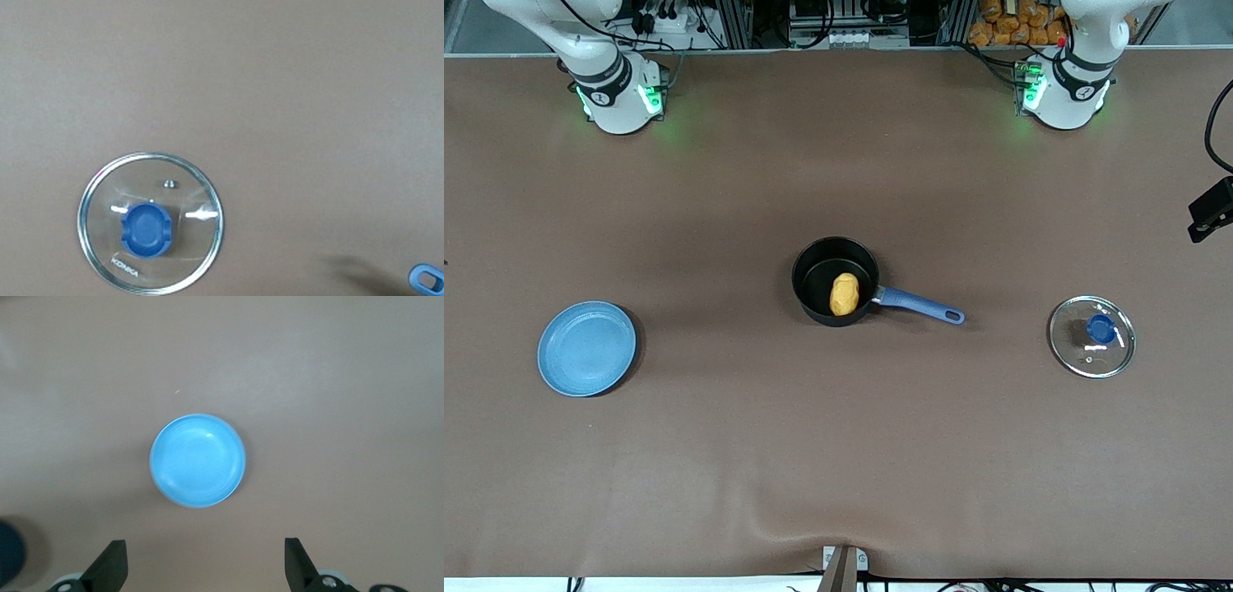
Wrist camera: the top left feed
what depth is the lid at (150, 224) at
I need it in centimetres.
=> 56.9 centimetres.
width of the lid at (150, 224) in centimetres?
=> 17.4 centimetres.
